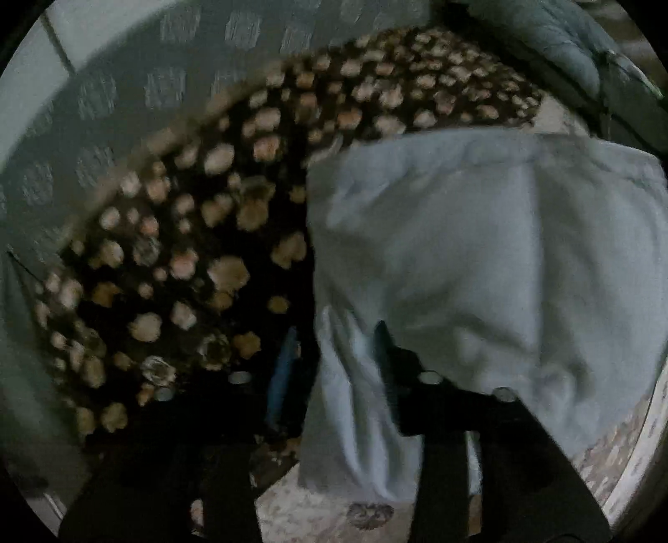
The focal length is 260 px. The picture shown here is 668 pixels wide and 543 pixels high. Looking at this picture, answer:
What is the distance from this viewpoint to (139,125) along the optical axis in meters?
0.309

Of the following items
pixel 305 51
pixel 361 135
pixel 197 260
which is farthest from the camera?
pixel 305 51

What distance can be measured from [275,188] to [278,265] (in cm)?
11.0

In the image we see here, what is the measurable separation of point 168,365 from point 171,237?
17.1 cm

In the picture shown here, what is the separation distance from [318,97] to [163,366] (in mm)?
477

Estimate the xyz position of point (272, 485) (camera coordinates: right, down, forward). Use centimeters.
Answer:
(-6.1, 21.8, 18.3)

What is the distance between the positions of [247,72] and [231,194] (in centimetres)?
29.6

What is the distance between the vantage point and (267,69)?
40.8cm

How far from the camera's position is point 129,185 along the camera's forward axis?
31.7cm

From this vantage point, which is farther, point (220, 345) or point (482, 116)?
point (482, 116)

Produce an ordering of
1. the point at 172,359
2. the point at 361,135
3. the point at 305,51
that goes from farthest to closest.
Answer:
the point at 305,51, the point at 361,135, the point at 172,359

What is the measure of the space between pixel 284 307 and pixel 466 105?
0.502 m

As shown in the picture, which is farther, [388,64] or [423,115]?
[388,64]

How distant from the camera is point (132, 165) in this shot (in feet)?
1.079

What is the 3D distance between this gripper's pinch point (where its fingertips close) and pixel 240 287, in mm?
183

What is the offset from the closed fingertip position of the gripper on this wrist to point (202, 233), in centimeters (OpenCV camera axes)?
(-17.1, -7.9, 17.4)

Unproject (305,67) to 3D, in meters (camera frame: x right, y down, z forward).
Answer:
(-0.059, -0.427, 0.428)

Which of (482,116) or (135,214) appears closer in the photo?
(135,214)

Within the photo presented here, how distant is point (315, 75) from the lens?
0.418 metres

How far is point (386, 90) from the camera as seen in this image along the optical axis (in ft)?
1.326

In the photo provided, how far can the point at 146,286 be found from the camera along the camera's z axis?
0.268 meters

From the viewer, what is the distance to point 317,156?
1.131ft

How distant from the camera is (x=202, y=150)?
35.2 centimetres

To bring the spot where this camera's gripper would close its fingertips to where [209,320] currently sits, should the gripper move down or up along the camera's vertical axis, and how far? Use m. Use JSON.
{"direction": "down", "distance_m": 0.025}

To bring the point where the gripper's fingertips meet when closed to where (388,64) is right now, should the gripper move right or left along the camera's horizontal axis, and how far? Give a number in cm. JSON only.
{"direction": "right", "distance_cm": 12.3}

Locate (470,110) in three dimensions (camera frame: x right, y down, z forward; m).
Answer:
(0.268, -0.306, 0.386)

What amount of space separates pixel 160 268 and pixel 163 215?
8.5 centimetres
